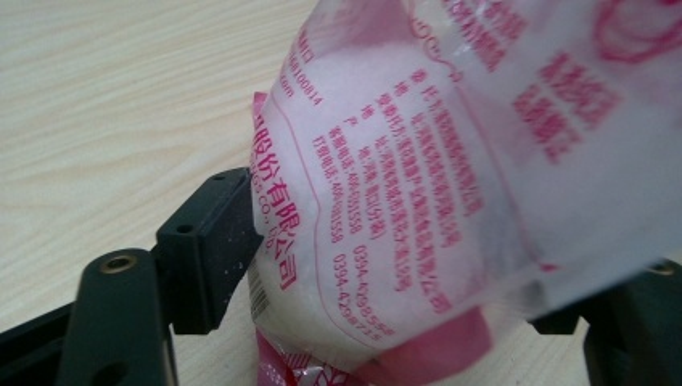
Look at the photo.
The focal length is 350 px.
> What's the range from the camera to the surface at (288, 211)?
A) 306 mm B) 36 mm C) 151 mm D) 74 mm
D
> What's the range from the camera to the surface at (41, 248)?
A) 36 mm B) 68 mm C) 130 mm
C
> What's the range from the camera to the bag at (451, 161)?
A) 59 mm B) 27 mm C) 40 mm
A
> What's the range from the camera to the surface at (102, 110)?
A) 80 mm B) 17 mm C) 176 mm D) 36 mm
C
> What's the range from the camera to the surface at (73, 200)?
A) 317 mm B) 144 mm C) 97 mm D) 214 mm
B
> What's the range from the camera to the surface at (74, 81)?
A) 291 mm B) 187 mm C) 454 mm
B
